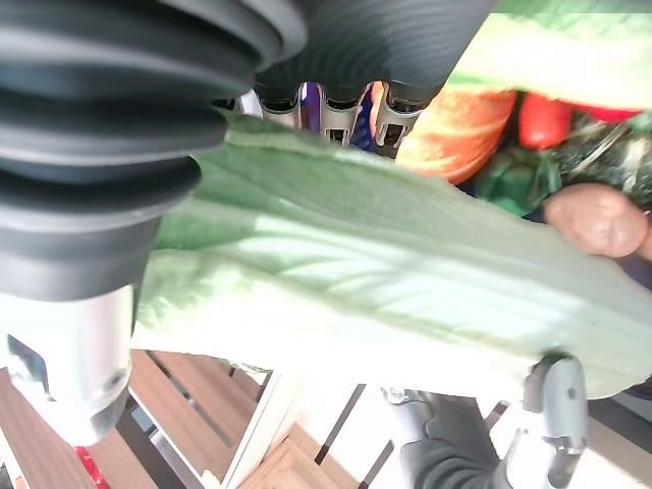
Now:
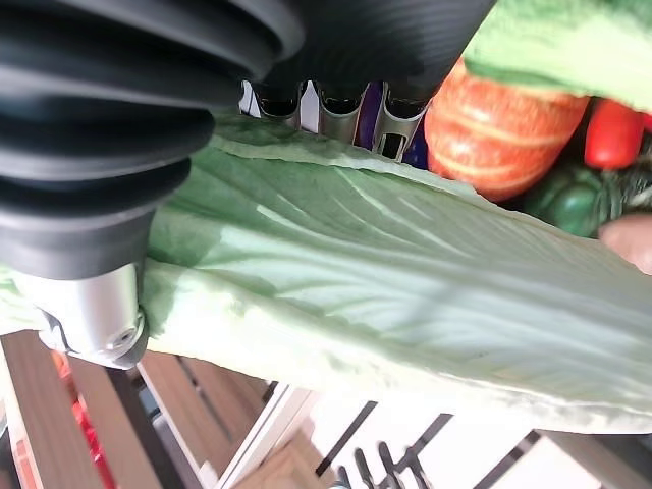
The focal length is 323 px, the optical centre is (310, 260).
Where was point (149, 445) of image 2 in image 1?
[149, 462]
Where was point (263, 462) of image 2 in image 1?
[263, 458]
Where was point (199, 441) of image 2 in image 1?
[197, 450]
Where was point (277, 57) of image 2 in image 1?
on the gripper
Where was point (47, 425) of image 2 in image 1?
[44, 458]
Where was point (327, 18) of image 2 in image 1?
on the gripper
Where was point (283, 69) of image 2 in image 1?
on the gripper
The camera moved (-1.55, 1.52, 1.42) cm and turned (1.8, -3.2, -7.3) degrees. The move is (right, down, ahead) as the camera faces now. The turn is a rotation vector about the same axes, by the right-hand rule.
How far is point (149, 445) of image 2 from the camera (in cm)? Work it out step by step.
Match in image 1: (149, 462)
Lens distortion: small
Without the rotation = (149, 462) rotated by (-1.8, 3.2, 7.3) degrees = (144, 449)
Shift in x = 144 − 149 = -5 px, too small to triangulate
Depth by eye ≈ 49.2 cm
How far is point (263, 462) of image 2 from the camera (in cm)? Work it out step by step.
Match in image 1: (263, 458)
Lens distortion: small
Without the rotation = (263, 458) rotated by (-1.8, 3.2, 7.3) degrees = (255, 464)
Shift in x = 255 − 263 = -8 px, too small to triangulate
Depth by eye ≈ 45.8 cm
